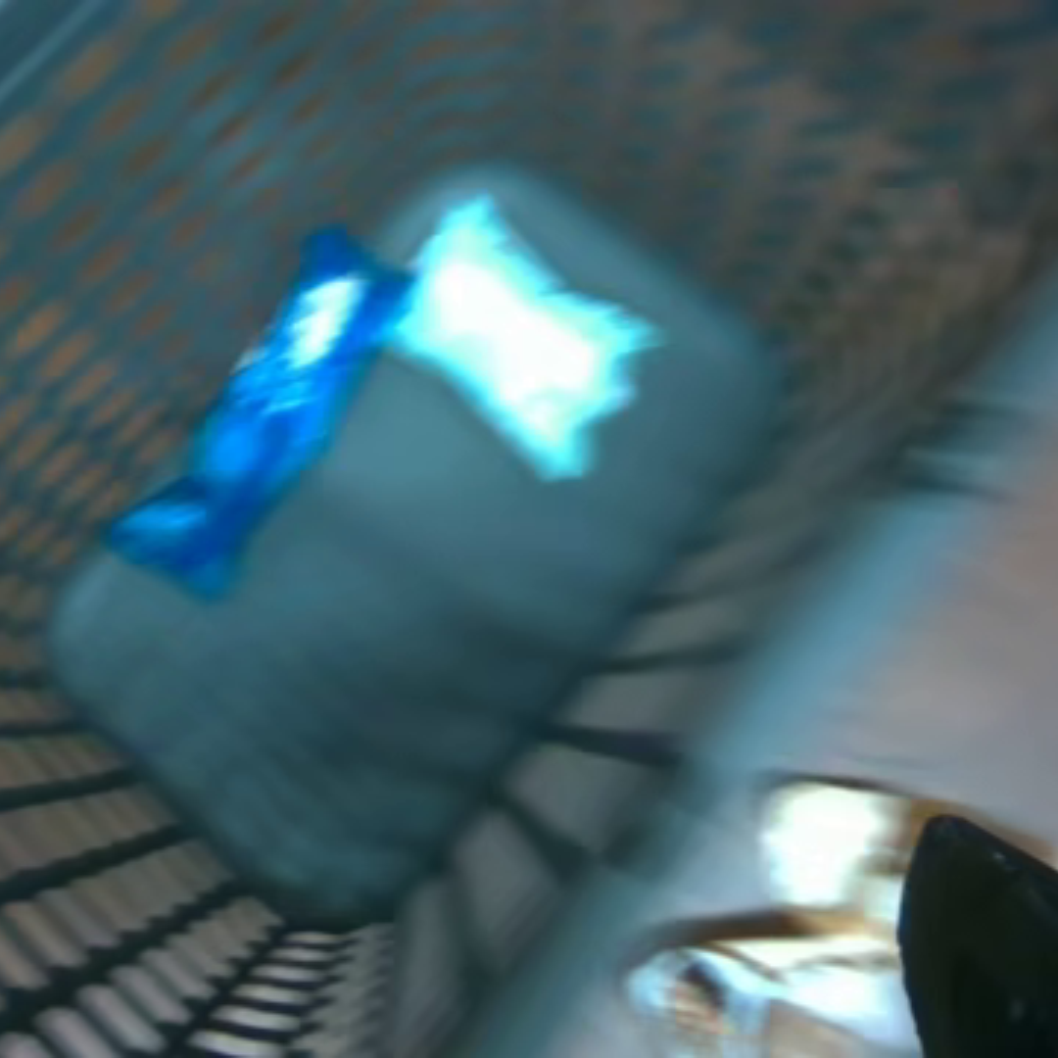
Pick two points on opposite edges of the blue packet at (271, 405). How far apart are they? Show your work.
Real span ≈ 18.6 cm
Edges: (161, 569), (372, 258)
Span in pixels = √((372 - 161)² + (569 - 258)²) = 376 px
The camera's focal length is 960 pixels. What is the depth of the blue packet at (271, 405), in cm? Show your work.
Distance from the camera = focal length · real span / span in pixels = 960 · 18.6 / 376 = 47.5 cm
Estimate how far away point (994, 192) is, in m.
0.28
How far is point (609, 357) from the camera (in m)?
0.48
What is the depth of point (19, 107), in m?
0.29
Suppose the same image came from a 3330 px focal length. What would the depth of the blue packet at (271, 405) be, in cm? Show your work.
Distance from the camera = focal length · real span / span in pixels = 3330 · 18.6 / 376 = 164.7 cm
